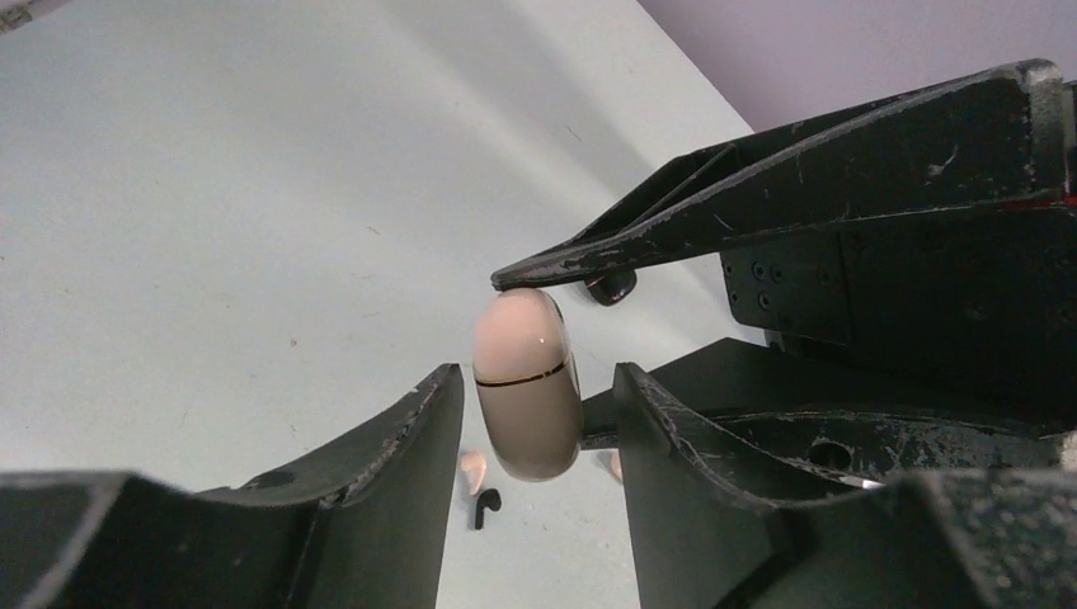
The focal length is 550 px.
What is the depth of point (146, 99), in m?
0.36
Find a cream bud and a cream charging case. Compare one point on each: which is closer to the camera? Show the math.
Cream bud: at (473, 470), depth: about 40.8 cm
Cream charging case: at (525, 406), depth: about 11.9 cm
Depths: 11.9 < 40.8
Closer to the camera: cream charging case
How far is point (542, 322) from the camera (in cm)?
12.3
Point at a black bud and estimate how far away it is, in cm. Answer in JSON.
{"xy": [487, 505], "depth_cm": 40.4}
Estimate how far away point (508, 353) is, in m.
0.12
